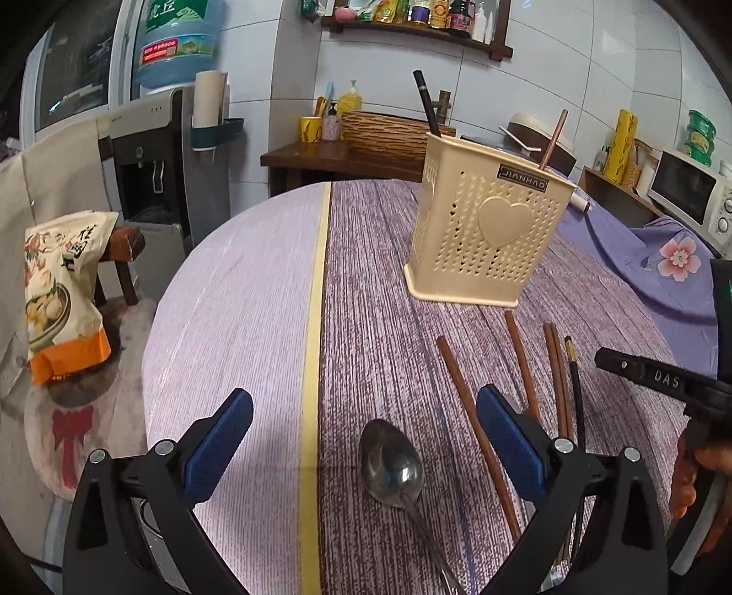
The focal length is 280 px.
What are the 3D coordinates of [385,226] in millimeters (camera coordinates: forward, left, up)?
(394, -29, 118)

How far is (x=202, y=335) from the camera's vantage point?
0.21 m

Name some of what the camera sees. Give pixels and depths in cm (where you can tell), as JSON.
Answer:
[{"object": "water dispenser", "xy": [151, 151]}, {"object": "metal spoon", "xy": [391, 462], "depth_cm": 13.8}, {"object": "woven basin", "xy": [389, 133], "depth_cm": 67.6}, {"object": "snack bag", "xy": [60, 293]}, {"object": "cream perforated utensil holder", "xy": [487, 229], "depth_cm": 22.3}, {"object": "microwave", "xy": [686, 197]}]

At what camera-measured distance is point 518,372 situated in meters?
0.22

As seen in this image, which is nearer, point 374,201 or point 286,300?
point 286,300

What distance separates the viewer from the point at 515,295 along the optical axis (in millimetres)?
280

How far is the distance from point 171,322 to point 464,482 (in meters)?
0.27

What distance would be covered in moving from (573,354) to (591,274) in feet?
0.95

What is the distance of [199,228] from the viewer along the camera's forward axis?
30.20 inches

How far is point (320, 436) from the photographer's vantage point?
0.534 feet

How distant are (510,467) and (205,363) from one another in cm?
20.7

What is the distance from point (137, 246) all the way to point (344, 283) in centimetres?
32.8

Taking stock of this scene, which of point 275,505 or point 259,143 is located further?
point 259,143

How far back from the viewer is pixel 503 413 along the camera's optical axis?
0.09 metres

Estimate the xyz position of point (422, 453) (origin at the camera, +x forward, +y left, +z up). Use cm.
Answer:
(16.0, -3.7, -9.3)

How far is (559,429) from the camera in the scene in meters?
0.17

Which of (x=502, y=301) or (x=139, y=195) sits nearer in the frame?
(x=502, y=301)

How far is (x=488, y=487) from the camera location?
142 millimetres
